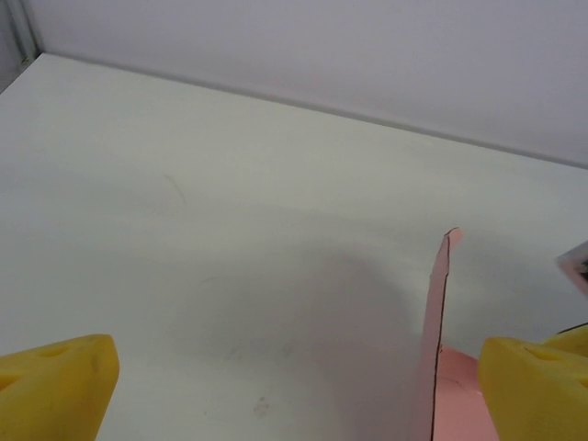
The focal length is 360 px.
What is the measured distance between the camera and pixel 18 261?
12.69 inches

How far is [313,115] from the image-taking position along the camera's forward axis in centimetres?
56.2

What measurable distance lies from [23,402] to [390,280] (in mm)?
368

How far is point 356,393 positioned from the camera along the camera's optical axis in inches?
12.33

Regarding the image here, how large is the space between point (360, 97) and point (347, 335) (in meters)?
0.39

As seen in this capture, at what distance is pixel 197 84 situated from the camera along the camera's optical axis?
572 mm

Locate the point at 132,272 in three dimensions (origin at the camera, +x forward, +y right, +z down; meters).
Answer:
(0.339, -0.150, 0.049)

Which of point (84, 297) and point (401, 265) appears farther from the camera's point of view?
point (401, 265)

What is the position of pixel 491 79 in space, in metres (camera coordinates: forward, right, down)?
(0.548, 0.307, -0.216)

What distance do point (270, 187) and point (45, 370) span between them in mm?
381

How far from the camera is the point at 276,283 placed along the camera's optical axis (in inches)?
14.35

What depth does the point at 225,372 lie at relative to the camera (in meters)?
0.30

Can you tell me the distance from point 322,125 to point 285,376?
0.37 m

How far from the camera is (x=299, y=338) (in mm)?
334

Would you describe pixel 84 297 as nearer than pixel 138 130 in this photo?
Yes

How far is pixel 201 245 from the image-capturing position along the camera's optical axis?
1.225 feet

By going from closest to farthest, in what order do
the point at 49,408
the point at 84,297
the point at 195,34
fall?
1. the point at 49,408
2. the point at 84,297
3. the point at 195,34

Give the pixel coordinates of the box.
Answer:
[439,312]
